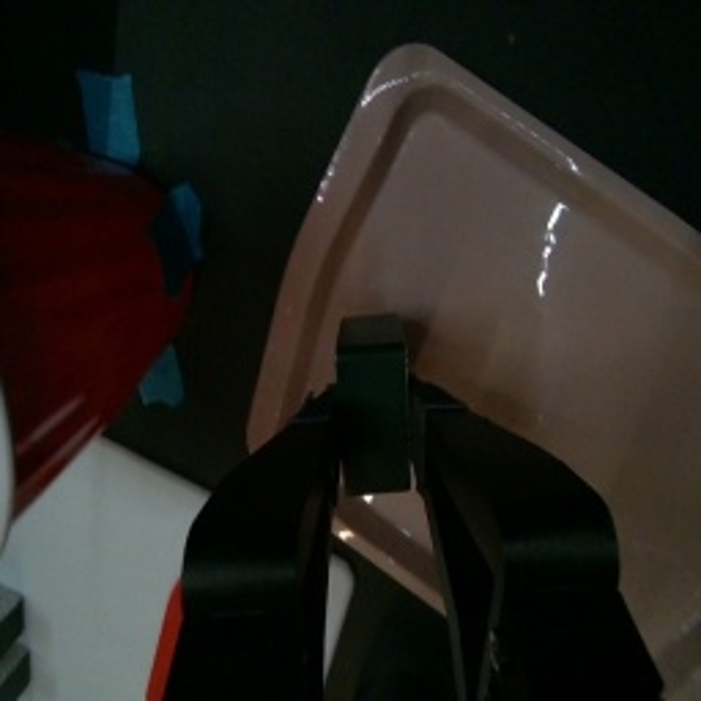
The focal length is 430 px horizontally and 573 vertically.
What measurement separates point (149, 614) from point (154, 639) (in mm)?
13

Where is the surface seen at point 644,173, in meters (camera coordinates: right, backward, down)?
(0.100, -0.146, -0.046)

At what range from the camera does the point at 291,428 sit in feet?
0.356

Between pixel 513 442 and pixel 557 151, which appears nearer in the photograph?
pixel 513 442

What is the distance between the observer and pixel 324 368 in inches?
7.18

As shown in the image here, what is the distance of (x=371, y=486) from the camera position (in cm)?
13.2

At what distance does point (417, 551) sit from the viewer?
18.7cm

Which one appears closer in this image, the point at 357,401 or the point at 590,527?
the point at 590,527

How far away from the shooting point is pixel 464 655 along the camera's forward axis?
100mm

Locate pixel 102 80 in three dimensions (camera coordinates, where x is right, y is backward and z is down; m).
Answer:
(-0.102, -0.173, -0.083)

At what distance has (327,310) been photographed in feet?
0.579

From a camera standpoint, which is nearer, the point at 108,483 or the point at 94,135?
the point at 94,135

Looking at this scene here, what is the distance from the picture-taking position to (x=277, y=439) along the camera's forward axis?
104 mm

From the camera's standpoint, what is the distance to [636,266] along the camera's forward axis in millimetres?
152

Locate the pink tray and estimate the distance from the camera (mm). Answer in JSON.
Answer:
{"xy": [521, 305], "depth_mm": 164}

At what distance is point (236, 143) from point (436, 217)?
81mm

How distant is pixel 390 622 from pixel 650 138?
0.184 metres

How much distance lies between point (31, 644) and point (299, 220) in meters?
0.264
